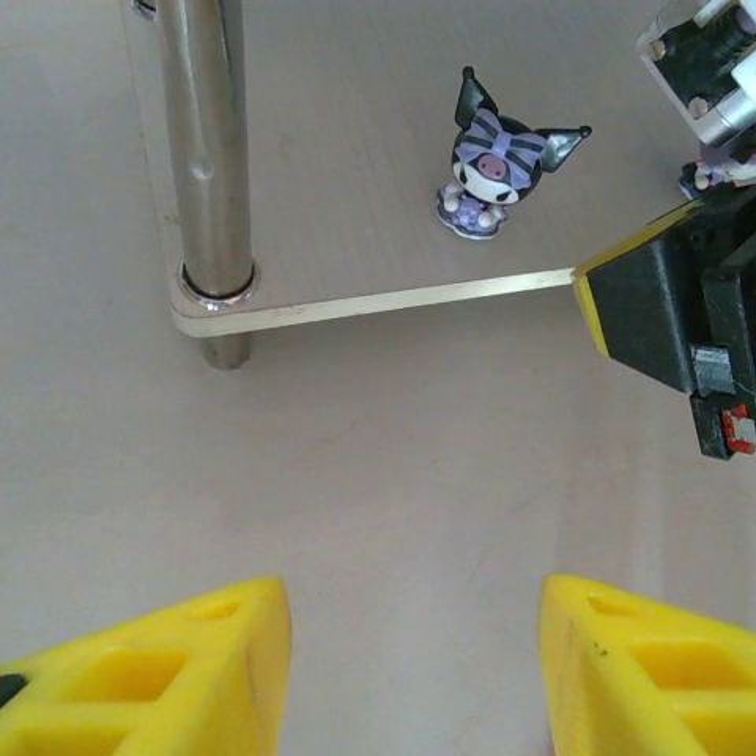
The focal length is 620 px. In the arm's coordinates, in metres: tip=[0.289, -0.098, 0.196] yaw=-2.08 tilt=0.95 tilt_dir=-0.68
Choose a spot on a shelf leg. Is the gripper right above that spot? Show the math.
Shelf leg: at (202, 30)
Where the gripper would land: (312, 663)
Error right in the picture ≈ -0.048 m
Error up in the picture ≈ 0.122 m
Picture right, in the arm's axes = (cos(yaw), sin(yaw)) = (cos(-2.08), sin(-2.08)) = (-0.487, -0.873)
Picture up, in the arm's axes = (-sin(yaw), cos(yaw)) = (0.873, -0.487)
Move = error right × picture right + error up × picture up = -0.048 × (-0.487, -0.873) + 0.122 × (0.873, -0.487) = (0.130, -0.018) m
Target = tip + move = (0.289, -0.098) + (0.130, -0.018) = (0.419, -0.116) m
Length of the move = √(0.130² + (-0.018)²) = 0.131 m
Lined up (within 0.02 m)? 0.131 ≥ 0.02, so no
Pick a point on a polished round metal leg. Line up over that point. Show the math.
Polished round metal leg: at (226, 353)
Where the gripper would land: (312, 663)
Error right in the picture ≈ -0.049 m
Error up in the picture ≈ 0.128 m
Picture right, in the arm's axes = (cos(yaw), sin(yaw)) = (cos(-2.08), sin(-2.08)) = (-0.487, -0.873)
Picture up, in the arm's axes = (-sin(yaw), cos(yaw)) = (0.873, -0.487)
Move = error right × picture right + error up × picture up = -0.049 × (-0.487, -0.873) + 0.128 × (0.873, -0.487) = (0.136, -0.020) m
Target = tip + move = (0.289, -0.098) + (0.136, -0.020) = (0.425, -0.118) m
Length of the move = √(0.136² + (-0.020)²) = 0.137 m
Lined up before moving (within 0.02 m)? 0.137 ≥ 0.02, so no
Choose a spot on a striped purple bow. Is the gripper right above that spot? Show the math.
Striped purple bow: at (520, 150)
Where the gripper would land: (312, 663)
Error right in the picture ≈ 0.055 m
Error up in the picture ≈ 0.170 m
Picture right, in the arm's axes = (cos(yaw), sin(yaw)) = (cos(-2.08), sin(-2.08)) = (-0.487, -0.873)
Picture up, in the arm's axes = (-sin(yaw), cos(yaw)) = (0.873, -0.487)
Move = error right × picture right + error up × picture up = 0.055 × (-0.487, -0.873) + 0.170 × (0.873, -0.487) = (0.122, -0.131) m
Target = tip + move = (0.289, -0.098) + (0.122, -0.131) = (0.411, -0.229) m
Length of the move = √(0.122² + (-0.131)²) = 0.179 m
Lined up (within 0.02 m)? 0.179 ≥ 0.02, so no
